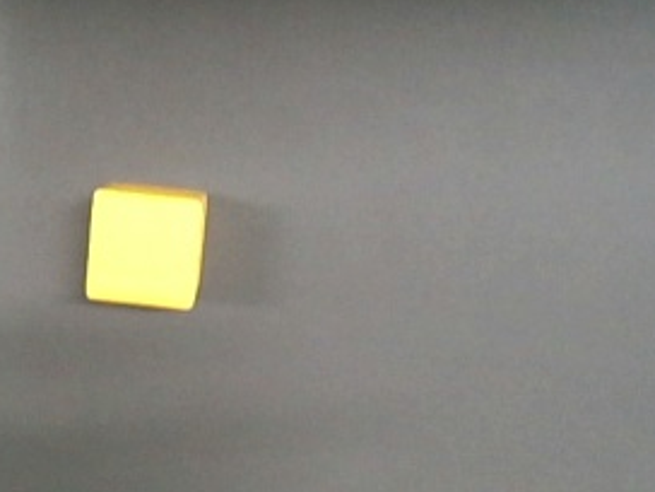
Would the yellow block go between two walls 30mm apart?
A. Yes
B. No

B

